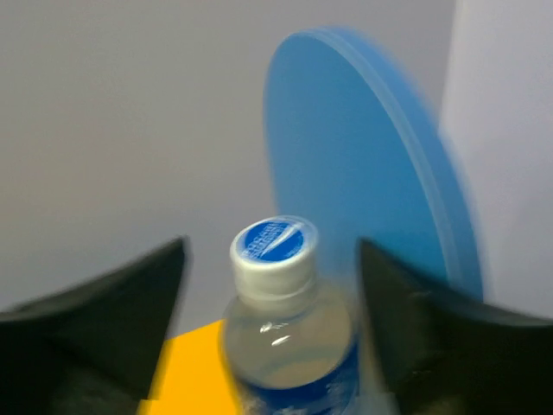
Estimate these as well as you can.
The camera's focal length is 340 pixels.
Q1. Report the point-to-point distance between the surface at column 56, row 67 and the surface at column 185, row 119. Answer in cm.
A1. 12.7

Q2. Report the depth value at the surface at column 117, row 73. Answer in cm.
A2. 33.5

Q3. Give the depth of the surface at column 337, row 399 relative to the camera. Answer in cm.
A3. 13.6

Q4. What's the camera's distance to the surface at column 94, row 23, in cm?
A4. 30.9

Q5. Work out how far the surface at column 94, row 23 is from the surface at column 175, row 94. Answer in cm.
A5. 9.4

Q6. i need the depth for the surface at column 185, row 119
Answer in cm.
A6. 38.4

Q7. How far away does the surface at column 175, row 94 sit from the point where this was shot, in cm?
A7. 36.6

